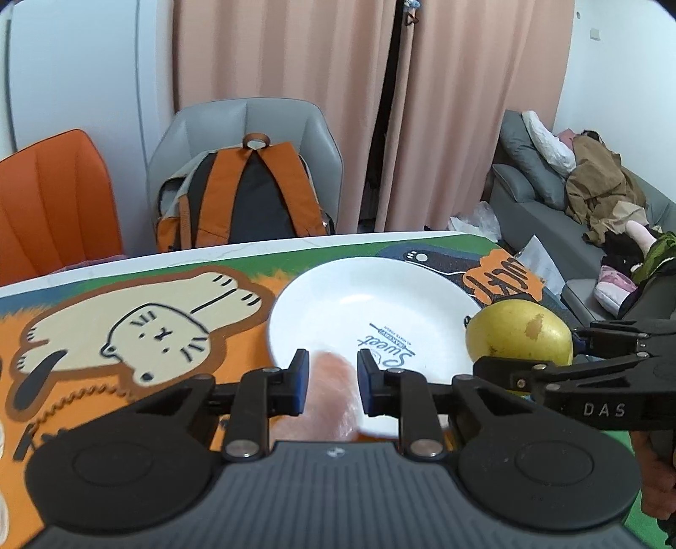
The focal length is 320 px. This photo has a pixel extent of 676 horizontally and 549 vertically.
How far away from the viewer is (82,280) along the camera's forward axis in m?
0.333

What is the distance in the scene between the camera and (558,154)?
4.837 ft

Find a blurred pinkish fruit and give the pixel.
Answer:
[332,393]

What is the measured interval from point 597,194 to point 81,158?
8.043ft

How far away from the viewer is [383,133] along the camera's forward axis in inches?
59.92

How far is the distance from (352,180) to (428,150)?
46.6 centimetres

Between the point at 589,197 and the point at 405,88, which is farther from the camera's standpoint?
the point at 589,197

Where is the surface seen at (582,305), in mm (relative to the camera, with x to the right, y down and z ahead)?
(875, 86, 855)

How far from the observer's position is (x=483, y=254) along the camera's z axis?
0.458 m

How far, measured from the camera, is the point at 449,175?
1.734 meters

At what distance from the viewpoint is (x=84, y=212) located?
0.665 meters

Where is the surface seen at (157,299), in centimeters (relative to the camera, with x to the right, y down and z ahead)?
(-20.6, 2.0, 32.4)

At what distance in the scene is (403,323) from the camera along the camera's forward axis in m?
0.318

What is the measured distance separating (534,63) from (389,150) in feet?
4.334

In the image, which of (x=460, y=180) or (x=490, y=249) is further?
(x=460, y=180)

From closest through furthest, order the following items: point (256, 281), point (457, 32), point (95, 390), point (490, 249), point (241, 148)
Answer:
point (95, 390)
point (256, 281)
point (490, 249)
point (241, 148)
point (457, 32)

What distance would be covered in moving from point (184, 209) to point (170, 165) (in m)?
0.161

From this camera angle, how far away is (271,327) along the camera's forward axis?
255 mm
